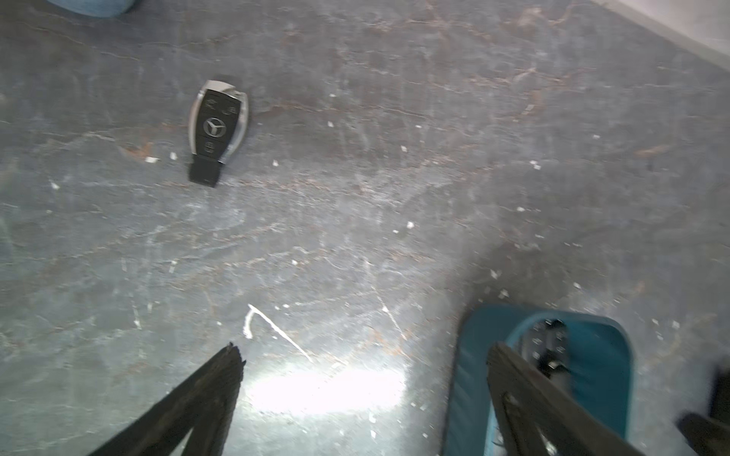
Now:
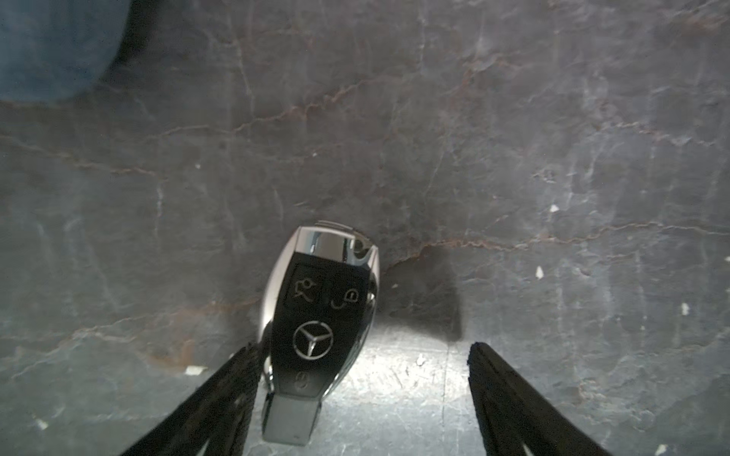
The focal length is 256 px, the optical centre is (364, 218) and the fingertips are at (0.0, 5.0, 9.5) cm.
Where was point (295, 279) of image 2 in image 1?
[206, 99]
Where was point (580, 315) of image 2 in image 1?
[353, 147]
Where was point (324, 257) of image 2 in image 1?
[220, 92]
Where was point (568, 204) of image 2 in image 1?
[338, 94]
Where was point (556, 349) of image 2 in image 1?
[344, 163]
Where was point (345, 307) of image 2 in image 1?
[230, 114]
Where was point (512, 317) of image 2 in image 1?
[320, 145]
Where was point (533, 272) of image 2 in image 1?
[327, 124]
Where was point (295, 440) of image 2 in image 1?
[206, 182]
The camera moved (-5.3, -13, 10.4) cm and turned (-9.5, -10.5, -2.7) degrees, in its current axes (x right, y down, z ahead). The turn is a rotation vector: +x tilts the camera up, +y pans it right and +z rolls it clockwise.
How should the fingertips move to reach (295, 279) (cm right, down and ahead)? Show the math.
Same point in image 1: (206, 99)
Lens distortion: small, but non-square pixels can throw off triangulation
Depth ~ 7.5 cm
Right of the camera = (x - centre x) * depth / focal length = (295 - 364) * 7.5 / 256 = -2.0 cm
Down from the camera = (y - centre y) * depth / focal length = (279 - 218) * 7.5 / 256 = 1.8 cm
From the fingertips = (right, down, depth) - fingertips = (-2.0, 1.8, 7.5) - (0.0, 5.0, 9.5) = (-2.0, -3.2, -2.0) cm
If I closed now, would that point be between the fingertips? no
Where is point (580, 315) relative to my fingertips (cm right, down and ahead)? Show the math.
Same point in image 1: (353, 147)
Lens distortion: small
With the camera's turn undone = (353, 147) rotated by (9.5, 10.5, 2.7) degrees = (406, 98)
Parallax in y = 98 - 315 = -217 px
Pixels from centre = 98 - 218 = -120 px
Depth = (focal length * move down - pixels from centre * move ahead) / parallax = (256 * (-13) - (-120) * 10.4) / (-217) = (-3328 - (-1248)) / (-217) = -2080 / (-217) = 9.6 cm
Right of the camera ~ 8.1 cm
Down from the camera ~ 3.4 cm
From the fingertips = (right, down, depth) - fingertips = (8.1, 3.4, 9.6) - (0.0, 5.0, 9.5) = (8.1, -1.6, 0.1) cm
If I closed now, would that point be between the fingertips? no
